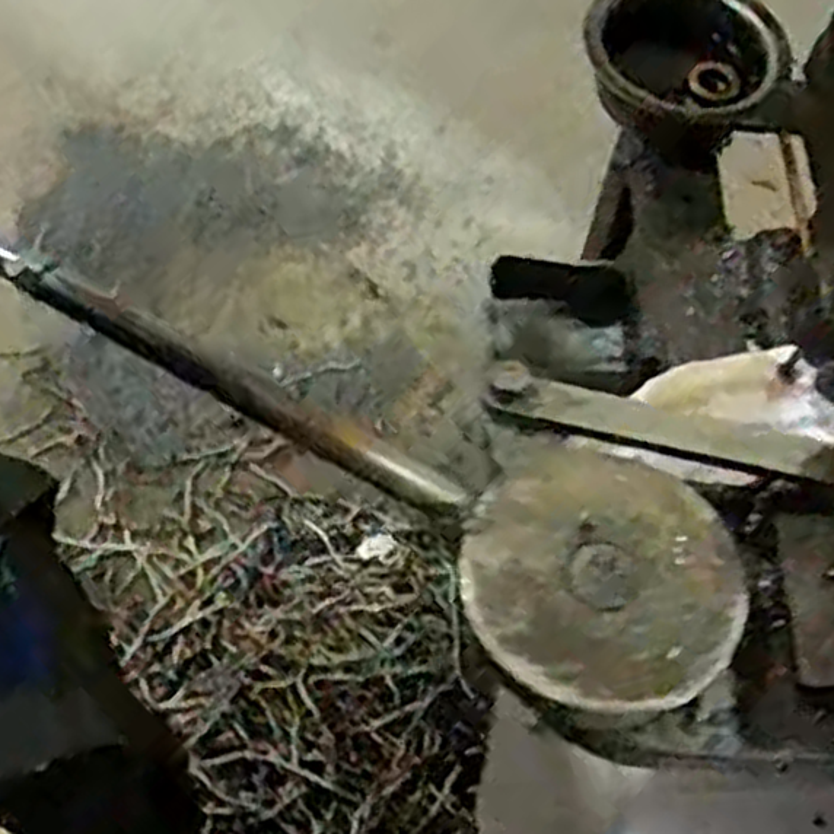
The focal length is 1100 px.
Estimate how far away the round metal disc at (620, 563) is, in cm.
39.5
